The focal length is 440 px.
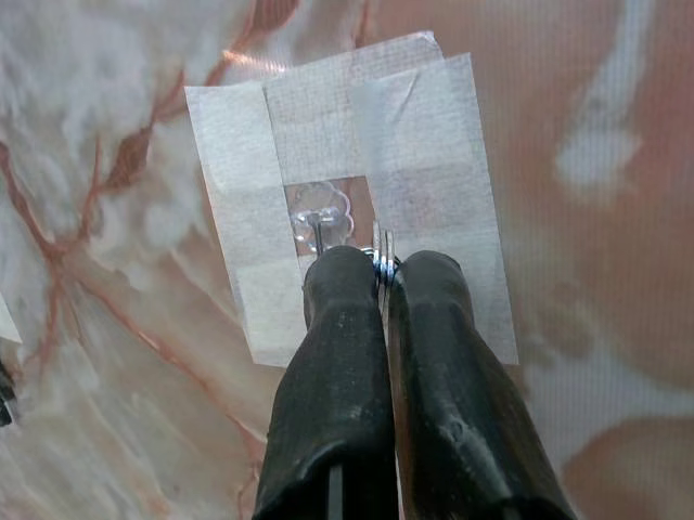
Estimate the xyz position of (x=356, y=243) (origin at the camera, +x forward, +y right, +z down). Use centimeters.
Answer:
(14.3, 0.1, -0.5)

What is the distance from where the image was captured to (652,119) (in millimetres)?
98

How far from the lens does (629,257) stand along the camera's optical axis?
0.358 ft

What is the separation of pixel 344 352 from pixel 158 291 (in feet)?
0.524

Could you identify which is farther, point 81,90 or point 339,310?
point 81,90

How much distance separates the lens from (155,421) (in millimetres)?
238

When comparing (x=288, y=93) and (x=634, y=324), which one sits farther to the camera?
(x=288, y=93)

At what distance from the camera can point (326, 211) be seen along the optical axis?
0.144 metres

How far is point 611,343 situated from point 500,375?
69 millimetres

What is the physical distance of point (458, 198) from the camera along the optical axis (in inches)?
4.86

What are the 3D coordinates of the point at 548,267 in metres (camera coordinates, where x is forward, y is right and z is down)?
(0.119, 0.053, 0.002)

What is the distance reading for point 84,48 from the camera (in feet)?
0.568

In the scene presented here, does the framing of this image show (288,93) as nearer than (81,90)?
Yes

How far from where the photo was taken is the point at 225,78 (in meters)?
0.147

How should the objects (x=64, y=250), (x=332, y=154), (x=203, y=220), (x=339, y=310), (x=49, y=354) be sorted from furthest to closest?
1. (x=49, y=354)
2. (x=64, y=250)
3. (x=203, y=220)
4. (x=332, y=154)
5. (x=339, y=310)

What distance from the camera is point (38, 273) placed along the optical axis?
247 millimetres

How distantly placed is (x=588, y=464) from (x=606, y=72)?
11.0 cm

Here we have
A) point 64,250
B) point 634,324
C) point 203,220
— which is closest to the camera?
point 634,324

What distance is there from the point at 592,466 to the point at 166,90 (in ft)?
0.621

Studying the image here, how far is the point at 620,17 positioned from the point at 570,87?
0.63 inches

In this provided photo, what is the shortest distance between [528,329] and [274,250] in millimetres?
89

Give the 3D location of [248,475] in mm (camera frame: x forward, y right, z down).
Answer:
(213, -50, 105)

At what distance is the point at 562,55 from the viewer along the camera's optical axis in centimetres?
10.2
